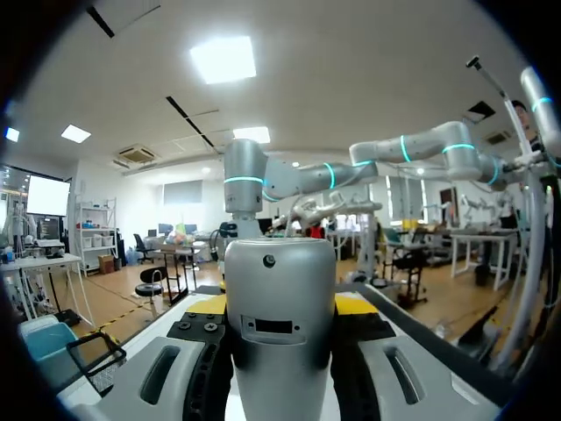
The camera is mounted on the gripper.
Query: Along the viewing direction, how far away is the spot at (170, 130), in m?
Result: 2.43 m.
Query: How much more distant than the spot at (167, 121) is the spot at (152, 140), in m?
Result: 0.42 m.
Query: Going by depth from the camera, is the spot at (259, 102) the nearer one relative to the spot at (198, 166)?
Result: Yes.
Query: Estimate the distance from the camera to the spot at (367, 253). Report lengths in m.
Result: 2.05 m.
Query: Let me know whether the spot at (188, 156) is farther from the camera than 5.1 m.
Result: No.
Query: Tell me how far it is between the spot at (188, 156) and the spot at (167, 121). Report lengths in m.
Result: 1.59 m.
